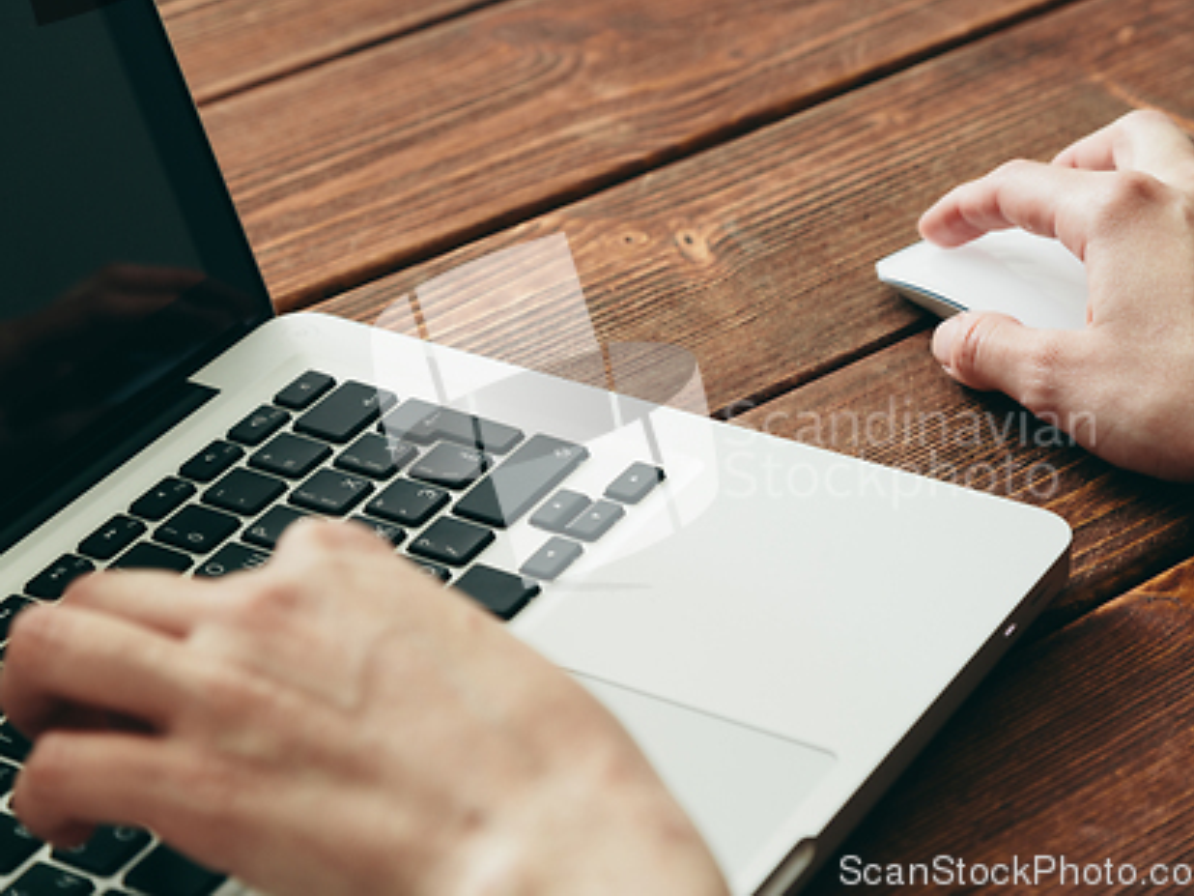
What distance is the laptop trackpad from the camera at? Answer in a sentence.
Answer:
The picture puts the laptop trackpad at a depth of 20.6 in.
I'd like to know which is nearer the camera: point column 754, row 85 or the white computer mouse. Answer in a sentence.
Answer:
Comparing how far point column 754, row 85 and the white computer mouse are from the camera, the nearer is the white computer mouse.
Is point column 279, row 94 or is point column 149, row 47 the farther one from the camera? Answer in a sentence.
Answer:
As for point column 279, row 94 and point column 149, row 47, the farther away is point column 279, row 94.
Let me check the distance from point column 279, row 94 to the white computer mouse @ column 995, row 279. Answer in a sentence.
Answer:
The real-world distance between point column 279, row 94 and the white computer mouse @ column 995, row 279 is approximately 14.0 in.
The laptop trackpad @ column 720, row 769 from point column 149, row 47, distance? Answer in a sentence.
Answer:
distance from the laptop trackpad @ column 720, row 769 to point column 149, row 47 is roughly 11.2 in
